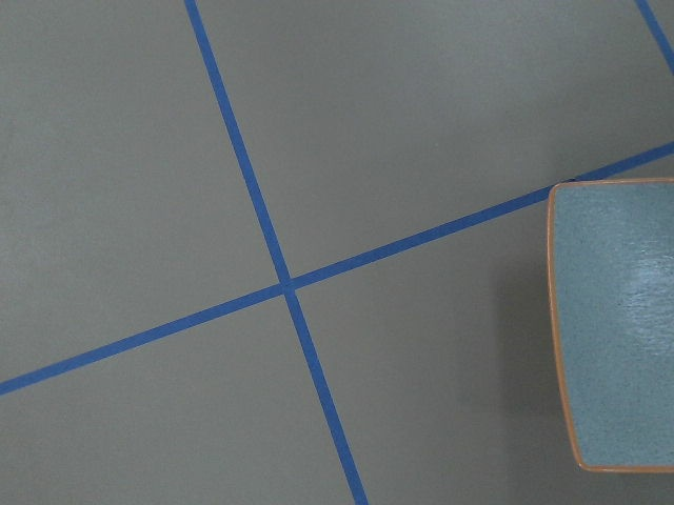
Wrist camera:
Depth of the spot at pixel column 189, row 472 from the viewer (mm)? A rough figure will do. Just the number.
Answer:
400
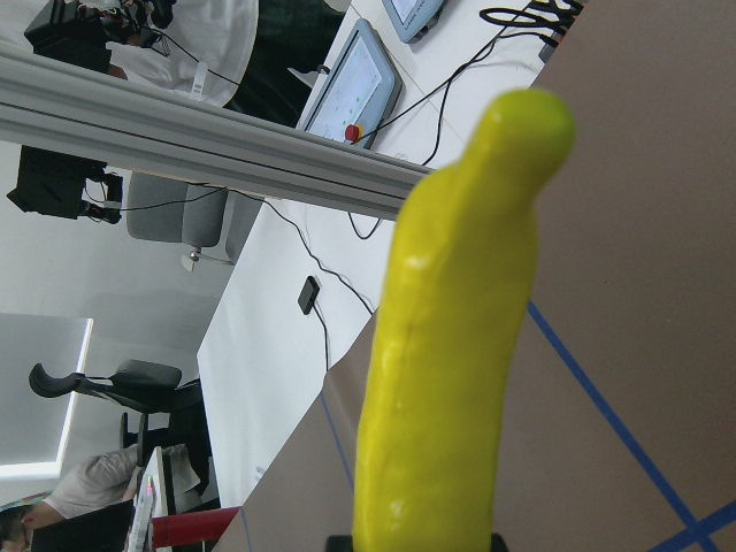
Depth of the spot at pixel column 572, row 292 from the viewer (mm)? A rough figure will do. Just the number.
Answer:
488
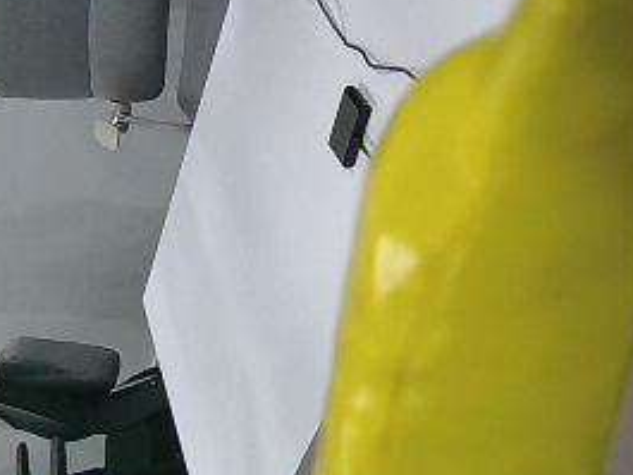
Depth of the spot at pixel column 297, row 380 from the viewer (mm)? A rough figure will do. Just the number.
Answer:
1273
